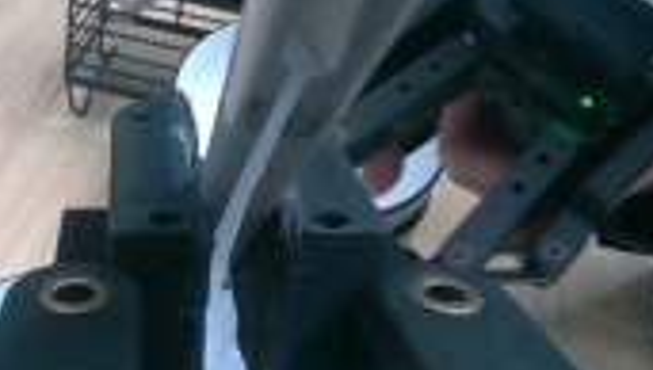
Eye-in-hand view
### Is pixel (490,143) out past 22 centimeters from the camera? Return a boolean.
True

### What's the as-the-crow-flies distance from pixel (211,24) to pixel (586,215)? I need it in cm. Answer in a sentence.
Taking depth into account, pixel (211,24) and pixel (586,215) are 34.1 centimeters apart.

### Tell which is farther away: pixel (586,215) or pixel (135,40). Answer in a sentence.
Of the two, pixel (586,215) and pixel (135,40), the farther is pixel (135,40).

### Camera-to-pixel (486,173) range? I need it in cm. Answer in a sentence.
From the viewpoint of this photo, pixel (486,173) is 28.4 centimeters away.

